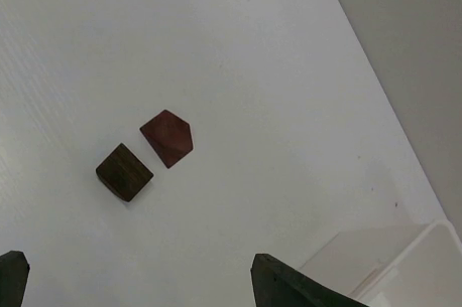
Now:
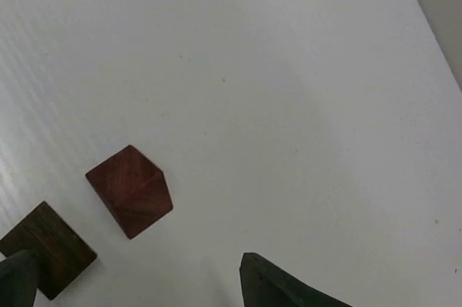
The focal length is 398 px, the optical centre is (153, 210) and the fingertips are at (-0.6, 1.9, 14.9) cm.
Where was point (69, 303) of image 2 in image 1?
[135, 207]
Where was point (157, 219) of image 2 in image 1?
[184, 156]
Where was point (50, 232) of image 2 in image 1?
[126, 161]
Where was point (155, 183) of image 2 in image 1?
[183, 132]
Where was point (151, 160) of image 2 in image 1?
[181, 118]
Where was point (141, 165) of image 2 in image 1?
[175, 121]
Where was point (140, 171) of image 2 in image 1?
[174, 125]
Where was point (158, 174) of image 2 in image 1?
[186, 126]
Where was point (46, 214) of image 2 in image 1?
[123, 151]
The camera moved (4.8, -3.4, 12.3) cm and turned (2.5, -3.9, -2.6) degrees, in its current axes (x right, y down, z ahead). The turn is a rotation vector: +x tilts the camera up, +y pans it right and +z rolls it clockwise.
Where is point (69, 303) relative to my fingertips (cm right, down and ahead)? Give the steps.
Match in image 1: (135, 207)
Lens distortion: small
Corrected for the turn = (135, 207) rotated by (-2.5, 3.9, 2.6) degrees = (162, 224)
Shift in x = 162 - 69 = 93 px
Pixels from centre = 162 - 153 = 9 px
Depth = (focal length * move right - pixels from centre * move ahead) / shift = (398 * 4.8 - 9 * 12.3) / 93 = (1910.4 - 110.7) / 93 = 1799.7 / 93 = 19.4 cm
Right of the camera = (x - centre x) * depth / focal length = (69 - 153) * 19.4 / 398 = -4.1 cm
Down from the camera = (y - centre y) * depth / focal length = (303 - 210) * 19.4 / 398 = 4.5 cm
Offset = (right, down, depth) - fingertips = (-4.1, 4.5, 19.4) - (-0.6, 1.9, 14.9) = (-3.5, 2.6, 4.5) cm
Between the fingers? no
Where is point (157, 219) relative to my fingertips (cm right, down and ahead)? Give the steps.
Match in image 1: (184, 156)
Lens distortion: small
Corrected for the turn = (184, 156) rotated by (-2.5, 3.9, 2.6) degrees = (213, 175)
Shift in x = 213 - 157 = 56 px
Pixels from centre = 213 - 153 = 60 px
Depth = (focal length * move right - pixels from centre * move ahead) / shift = (398 * 4.8 - 60 * 12.3) / 56 = (1910.4 - 738) / 56 = 1172.4 / 56 = 20.9 cm
Right of the camera = (x - centre x) * depth / focal length = (157 - 153) * 20.9 / 398 = 0.2 cm
Down from the camera = (y - centre y) * depth / focal length = (219 - 210) * 20.9 / 398 = 0.5 cm
Offset = (right, down, depth) - fingertips = (0.2, 0.5, 20.9) - (-0.6, 1.9, 14.9) = (0.8, -1.4, 6.0) cm
Between the fingers? no
